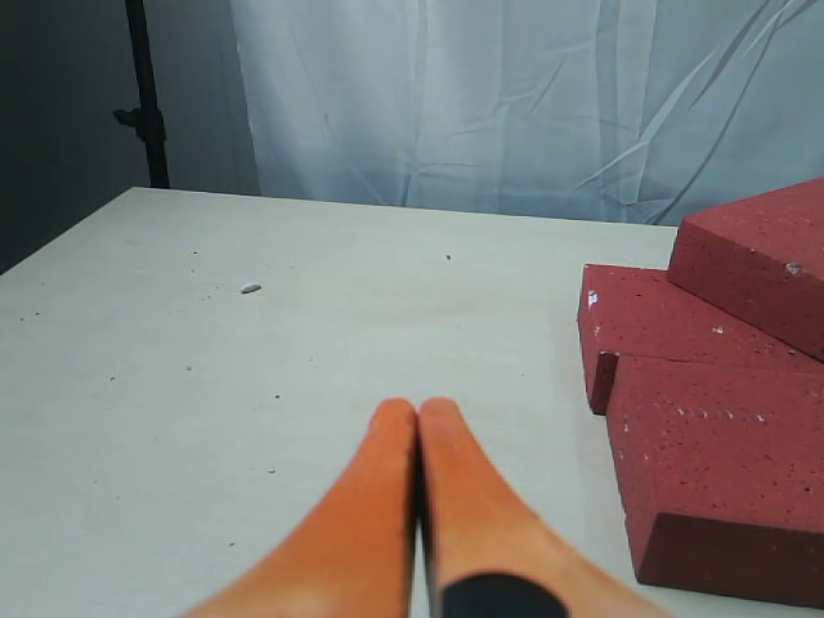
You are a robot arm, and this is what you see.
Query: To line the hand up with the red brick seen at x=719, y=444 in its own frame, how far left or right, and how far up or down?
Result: right 151 millimetres; down 115 millimetres
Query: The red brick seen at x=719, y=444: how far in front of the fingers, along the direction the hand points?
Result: 166 millimetres
